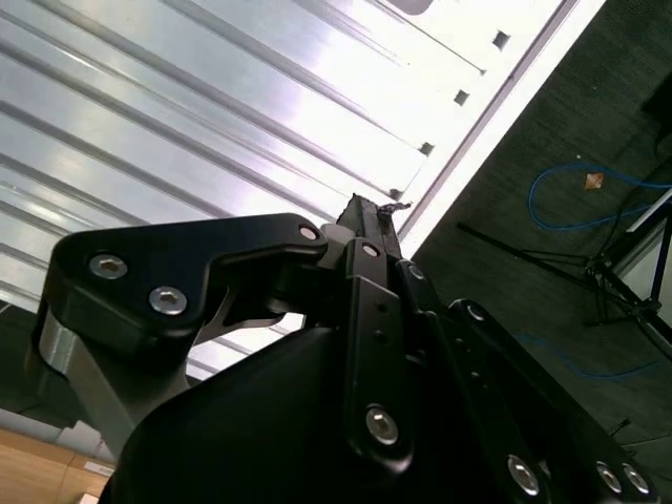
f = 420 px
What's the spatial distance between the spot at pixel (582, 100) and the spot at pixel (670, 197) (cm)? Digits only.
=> 31.5
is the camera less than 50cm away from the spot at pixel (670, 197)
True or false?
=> false
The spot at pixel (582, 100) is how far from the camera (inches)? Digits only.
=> 41.4
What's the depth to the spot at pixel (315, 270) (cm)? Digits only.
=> 11.2
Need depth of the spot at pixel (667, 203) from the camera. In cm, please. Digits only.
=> 97.3
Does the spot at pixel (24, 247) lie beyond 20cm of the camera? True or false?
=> true
